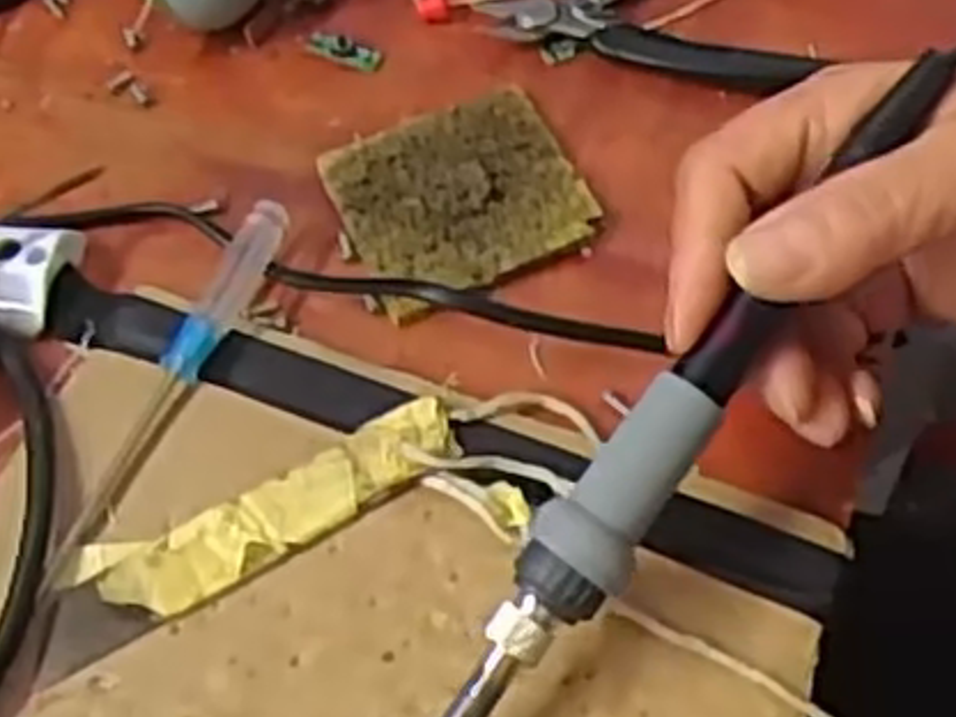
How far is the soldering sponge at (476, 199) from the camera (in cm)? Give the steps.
Edges: (340, 243), (565, 154)
True size ≈ 6.8 cm
Size in pixels = √((565 - 340)² + (243 - 154)²) = 242 px
Focal length ≈ 1470 px
Depth = focal length × true size / size in pixels = 1470 × 6.8 / 242 = 41.3 cm
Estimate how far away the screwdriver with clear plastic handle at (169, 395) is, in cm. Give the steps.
Edges: (282, 204), (51, 594)
True size ≈ 11.4 cm
Size in pixels = √((282 - 51)² + (594 - 204)²) = 453 px
Depth = focal length × true size / size in pixels = 1470 × 11.4 / 453 = 37.0 cm
